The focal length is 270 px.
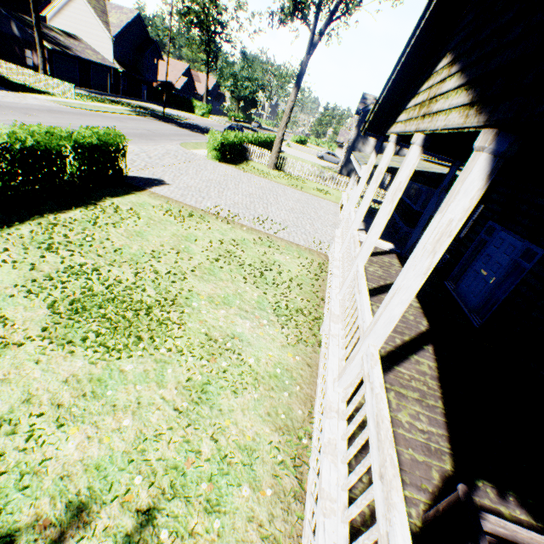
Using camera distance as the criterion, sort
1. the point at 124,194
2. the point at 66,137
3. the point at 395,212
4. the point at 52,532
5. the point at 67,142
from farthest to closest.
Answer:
1. the point at 395,212
2. the point at 124,194
3. the point at 66,137
4. the point at 67,142
5. the point at 52,532

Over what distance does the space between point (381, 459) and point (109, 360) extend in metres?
4.22

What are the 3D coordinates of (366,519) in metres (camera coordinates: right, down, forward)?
(0.95, 2.47, 2.71)

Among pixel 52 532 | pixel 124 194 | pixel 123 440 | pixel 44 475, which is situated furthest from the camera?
pixel 124 194

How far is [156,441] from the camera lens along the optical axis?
3.68 meters

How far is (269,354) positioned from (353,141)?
2854 centimetres

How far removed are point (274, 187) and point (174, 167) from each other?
653 cm

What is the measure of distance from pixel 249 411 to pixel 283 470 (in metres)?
0.95

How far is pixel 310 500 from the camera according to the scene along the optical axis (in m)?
3.46

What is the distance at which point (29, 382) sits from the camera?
12.6 ft

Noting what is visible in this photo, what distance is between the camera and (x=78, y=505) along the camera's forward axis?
295 centimetres

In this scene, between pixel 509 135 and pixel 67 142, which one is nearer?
pixel 509 135

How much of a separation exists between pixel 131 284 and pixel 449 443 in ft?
21.3

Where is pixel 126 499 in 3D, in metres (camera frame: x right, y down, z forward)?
(-1.66, 2.59, 3.10)

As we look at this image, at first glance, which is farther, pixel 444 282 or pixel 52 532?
pixel 444 282

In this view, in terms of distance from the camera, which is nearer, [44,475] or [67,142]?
[44,475]

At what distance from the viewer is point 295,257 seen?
32.4 ft

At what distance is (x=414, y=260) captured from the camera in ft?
9.34

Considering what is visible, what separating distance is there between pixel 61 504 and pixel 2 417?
4.54 feet

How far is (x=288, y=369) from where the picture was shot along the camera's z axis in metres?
5.38

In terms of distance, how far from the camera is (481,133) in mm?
2385

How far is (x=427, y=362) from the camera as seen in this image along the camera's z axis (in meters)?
5.16

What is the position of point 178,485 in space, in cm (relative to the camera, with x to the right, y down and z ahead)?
(-115, 262, 334)
